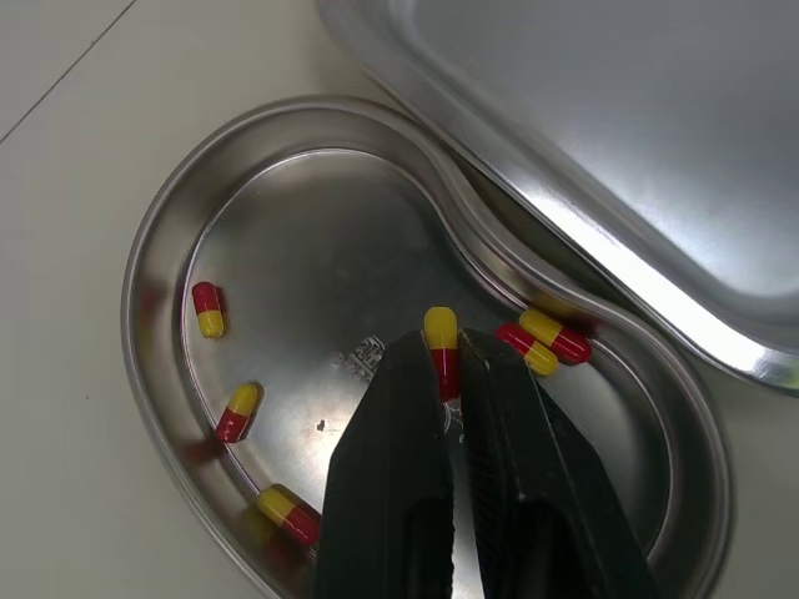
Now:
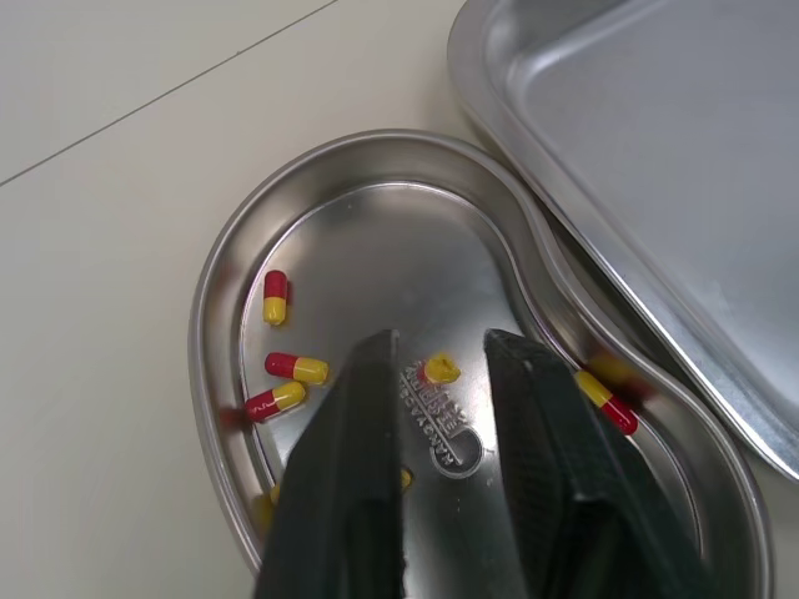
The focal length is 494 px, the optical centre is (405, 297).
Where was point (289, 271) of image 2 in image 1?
[215, 279]
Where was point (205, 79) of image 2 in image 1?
[67, 82]
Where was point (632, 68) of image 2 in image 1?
out of view
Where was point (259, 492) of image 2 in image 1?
[243, 507]
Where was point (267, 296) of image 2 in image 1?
[200, 311]
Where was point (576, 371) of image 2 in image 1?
[523, 310]
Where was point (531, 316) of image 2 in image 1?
[467, 262]
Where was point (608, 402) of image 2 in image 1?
[559, 335]
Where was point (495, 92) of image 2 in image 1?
[375, 29]
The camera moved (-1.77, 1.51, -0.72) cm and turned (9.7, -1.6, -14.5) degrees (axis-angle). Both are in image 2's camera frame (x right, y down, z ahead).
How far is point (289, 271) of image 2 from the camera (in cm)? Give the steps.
In image 1: (215, 279)
Lens distortion: small
Without the rotation = (215, 279) rotated by (-9.7, 1.6, 14.5) degrees = (230, 317)
Disparity in x = 230 - 289 = -59 px
Pixels from centre = 230 - 405 = -175 px
Depth = (focal length * move right - pixels from centre * move ahead) / disparity = (494 * (-1.77) - (-175) * (-0.72)) / (-59) = (-874.38 - 126) / (-59) = -1000.38 / (-59) = 17.0 cm
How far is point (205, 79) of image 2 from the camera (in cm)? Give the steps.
In image 1: (67, 82)
Lens distortion: too large to triangulate
Estimated depth ~ 21.4 cm
